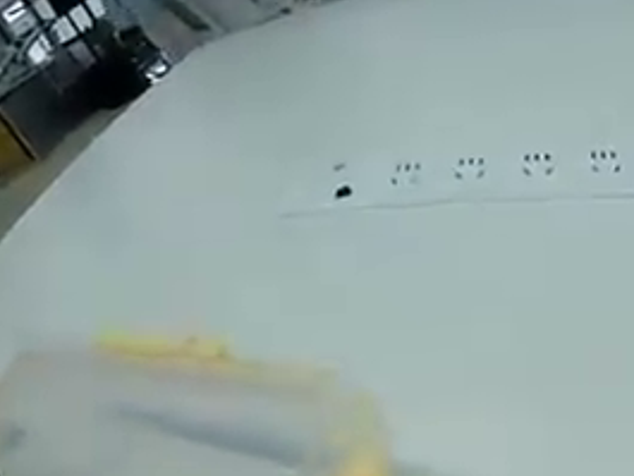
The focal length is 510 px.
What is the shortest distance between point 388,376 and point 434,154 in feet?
0.567

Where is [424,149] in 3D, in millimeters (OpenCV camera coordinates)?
(75, -61, 339)

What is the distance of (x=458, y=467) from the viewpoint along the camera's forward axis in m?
0.165

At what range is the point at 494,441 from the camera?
168 millimetres

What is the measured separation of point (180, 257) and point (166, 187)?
0.441 feet

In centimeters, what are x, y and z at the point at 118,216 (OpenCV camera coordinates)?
(-18.7, -2.3, 45.4)

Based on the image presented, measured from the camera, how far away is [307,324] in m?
0.251

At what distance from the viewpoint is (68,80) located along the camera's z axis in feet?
14.121

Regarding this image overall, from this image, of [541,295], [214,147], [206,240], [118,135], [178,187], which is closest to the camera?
[541,295]

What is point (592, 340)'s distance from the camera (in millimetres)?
183

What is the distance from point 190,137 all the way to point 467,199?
356mm

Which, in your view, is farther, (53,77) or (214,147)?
(53,77)

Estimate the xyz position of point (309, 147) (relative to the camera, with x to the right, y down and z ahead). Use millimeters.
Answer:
(-4, -73, 405)

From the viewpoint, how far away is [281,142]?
0.433 m

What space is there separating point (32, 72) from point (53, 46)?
1.096 feet

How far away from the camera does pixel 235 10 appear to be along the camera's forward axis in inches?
73.02

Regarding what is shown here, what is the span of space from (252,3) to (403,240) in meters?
1.846

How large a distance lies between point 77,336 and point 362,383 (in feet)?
0.722

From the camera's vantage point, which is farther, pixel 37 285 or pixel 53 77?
pixel 53 77

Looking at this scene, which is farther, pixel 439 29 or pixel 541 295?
pixel 439 29

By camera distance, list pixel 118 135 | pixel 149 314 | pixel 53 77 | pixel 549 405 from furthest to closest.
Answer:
pixel 53 77 → pixel 118 135 → pixel 149 314 → pixel 549 405

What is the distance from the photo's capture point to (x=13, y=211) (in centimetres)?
317.8

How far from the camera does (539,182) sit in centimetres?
26.9
